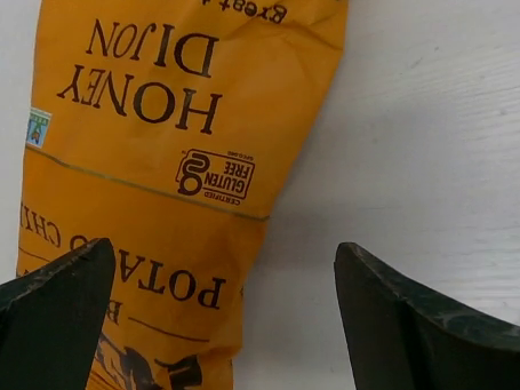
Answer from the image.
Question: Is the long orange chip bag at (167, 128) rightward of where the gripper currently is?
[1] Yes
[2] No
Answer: [2] No

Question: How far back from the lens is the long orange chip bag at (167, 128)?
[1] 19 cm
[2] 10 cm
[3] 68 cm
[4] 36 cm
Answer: [1] 19 cm

